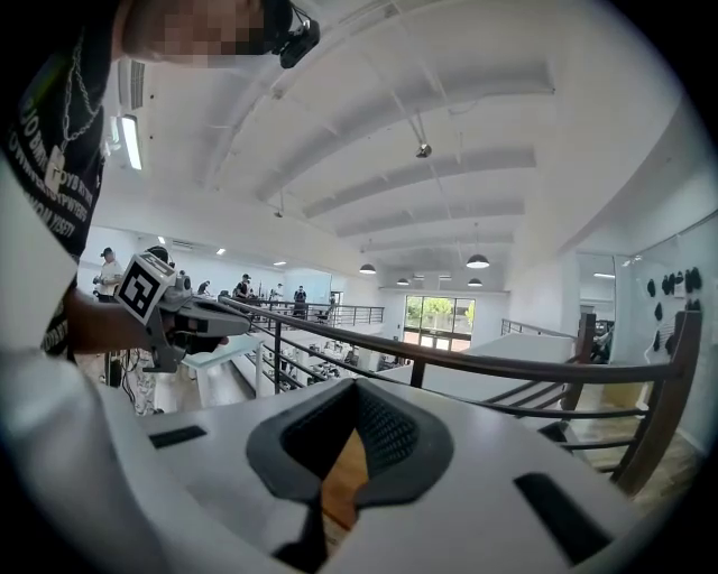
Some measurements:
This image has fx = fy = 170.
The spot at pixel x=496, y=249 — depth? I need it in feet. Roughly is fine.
16 feet
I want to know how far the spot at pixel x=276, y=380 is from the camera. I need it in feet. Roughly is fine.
5 feet
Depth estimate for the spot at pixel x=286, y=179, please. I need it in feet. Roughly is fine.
10 feet
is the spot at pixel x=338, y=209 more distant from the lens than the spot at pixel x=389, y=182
yes
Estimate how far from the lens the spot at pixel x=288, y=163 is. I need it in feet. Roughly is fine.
9 feet
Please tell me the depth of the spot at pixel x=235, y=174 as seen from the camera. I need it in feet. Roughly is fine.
9 feet
